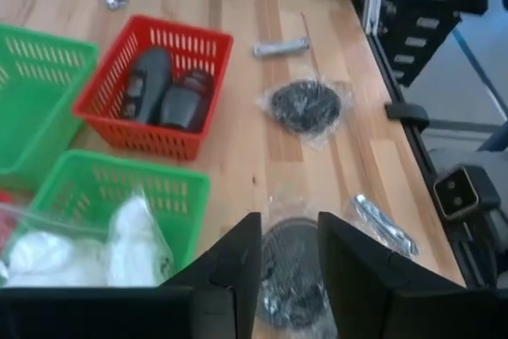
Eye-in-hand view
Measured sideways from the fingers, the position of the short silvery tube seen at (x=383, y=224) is 10.5 centimeters to the right.
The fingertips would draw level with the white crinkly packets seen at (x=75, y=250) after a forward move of 7.8 centimeters.
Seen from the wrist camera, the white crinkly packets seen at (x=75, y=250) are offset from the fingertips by 14.0 centimeters to the left.
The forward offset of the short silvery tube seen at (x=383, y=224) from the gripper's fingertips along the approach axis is 16.9 centimeters.
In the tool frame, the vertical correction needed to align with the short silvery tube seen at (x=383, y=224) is 9.6 centimeters down.
